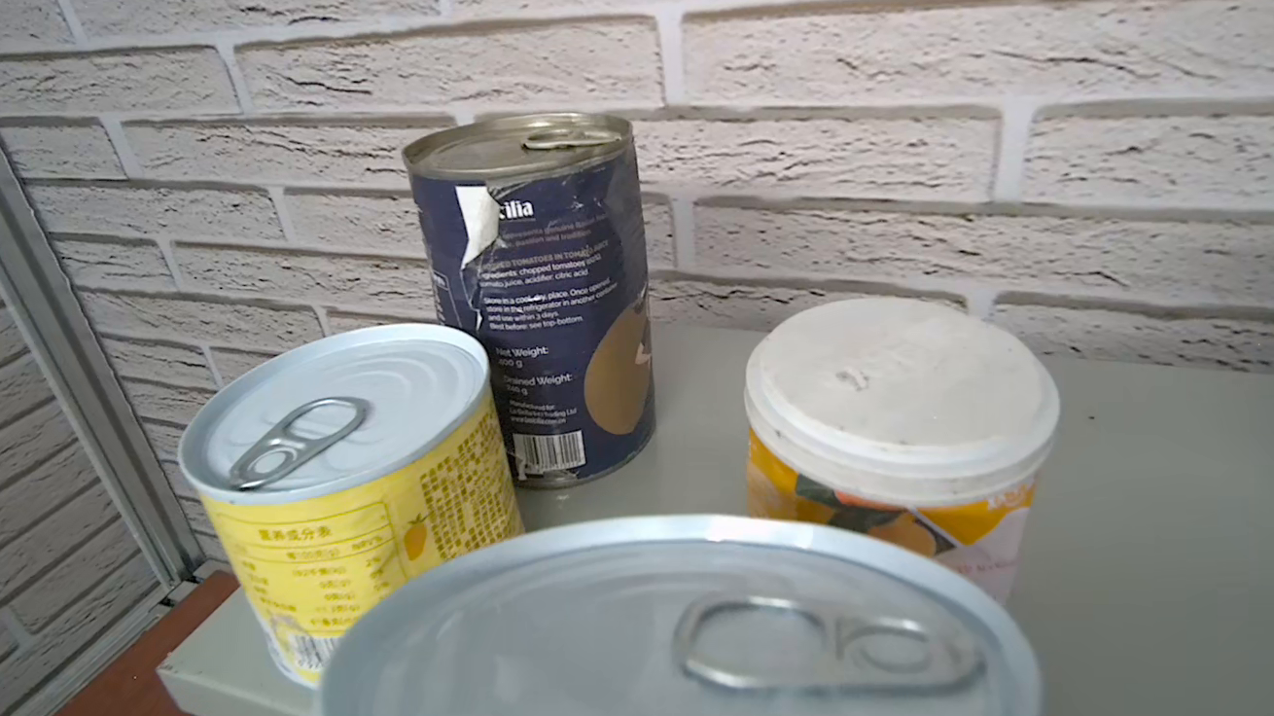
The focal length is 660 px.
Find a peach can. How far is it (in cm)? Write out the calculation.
Position in the image: (898, 436)
Opposite edges: (745, 372), (1036, 476)
Apparent span = √((1036 - 745)² + (476 - 372)²) = 309 px
Actual span ≈ 6.2 cm
Depth = focal length · actual span / apparent span = 660 · 6.2 / 309 = 13.2 cm
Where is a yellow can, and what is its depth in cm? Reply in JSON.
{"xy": [363, 486], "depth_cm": 14.8}
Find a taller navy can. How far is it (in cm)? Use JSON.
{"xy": [538, 295], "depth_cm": 20.2}
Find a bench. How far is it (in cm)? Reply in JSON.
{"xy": [1251, 557], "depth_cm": 18.7}
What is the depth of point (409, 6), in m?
0.385
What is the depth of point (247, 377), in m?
0.186
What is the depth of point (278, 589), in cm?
15.6
